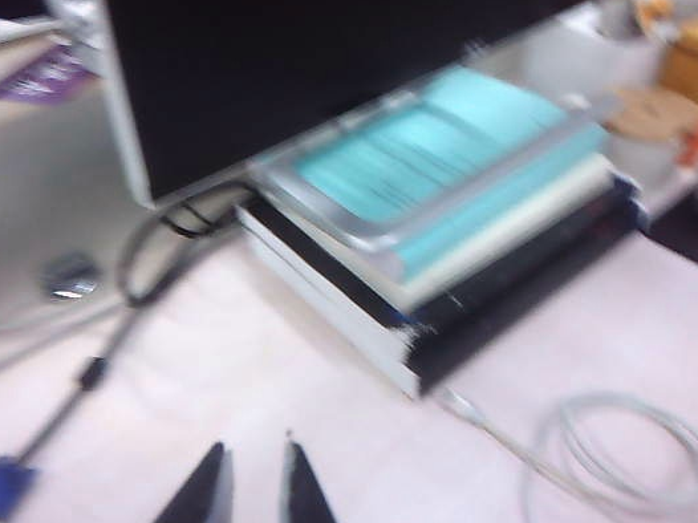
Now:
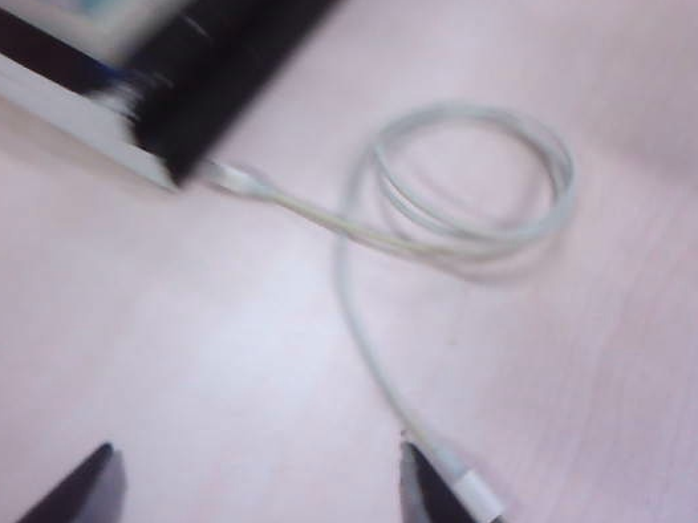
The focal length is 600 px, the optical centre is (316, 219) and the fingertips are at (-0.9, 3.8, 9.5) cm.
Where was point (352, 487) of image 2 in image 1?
out of view
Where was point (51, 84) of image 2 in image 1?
[367, 317]
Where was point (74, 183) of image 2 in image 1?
[353, 378]
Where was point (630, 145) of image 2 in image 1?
out of view
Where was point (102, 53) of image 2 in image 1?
[401, 307]
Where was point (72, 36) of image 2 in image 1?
[388, 294]
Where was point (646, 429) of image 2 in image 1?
out of view
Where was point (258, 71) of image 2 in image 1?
[486, 336]
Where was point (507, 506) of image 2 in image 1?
out of view
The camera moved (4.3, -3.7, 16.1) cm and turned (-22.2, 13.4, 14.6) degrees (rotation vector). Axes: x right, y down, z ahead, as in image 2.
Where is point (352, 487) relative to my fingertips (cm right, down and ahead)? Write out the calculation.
In image 1: out of view, so can't triangulate
Depth by eye ≈ 21.9 cm
Right of the camera = (x - centre x) × depth / focal length = (352 - 316) × 21.9 / 600 = 1.3 cm
Down from the camera = (y - centre y) × depth / focal length = (487 - 219) × 21.9 / 600 = 9.8 cm
Offset = (right, down, depth) - fingertips = (1.3, 9.8, 21.9) - (-0.9, 3.8, 9.5) = (2.2, 6.0, 12.4) cm
If I closed now, would that point be between the fingertips? no
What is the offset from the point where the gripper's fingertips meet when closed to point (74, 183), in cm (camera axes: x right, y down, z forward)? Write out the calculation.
In image 1: (353, 378)
Lens distortion: small
Corrected for the turn = (353, 378) rotated by (22.2, -13.4, -14.6) degrees = (221, 147)
Parallax in x = 221 - 74 = 147 px
Pixels from centre = 221 - 316 = -95 px
Depth = (focal length × move right - pixels from centre × move ahead) / parallax = (600 × 4.3 - (-95) × 16.1) / 147 = (2580 - (-1529.5)) / 147 = 4109.5 / 147 = 28.0 cm
Right of the camera = (x - centre x) × depth / focal length = (74 - 316) × 28.0 / 600 = -11.3 cm
Down from the camera = (y - centre y) × depth / focal length = (183 - 219) × 28.0 / 600 = -1.7 cm
Offset = (right, down, depth) - fingertips = (-11.3, -1.7, 28.0) - (-0.9, 3.8, 9.5) = (-10.4, -5.5, 18.5) cm
If I closed now, would that point be between the fingertips? no
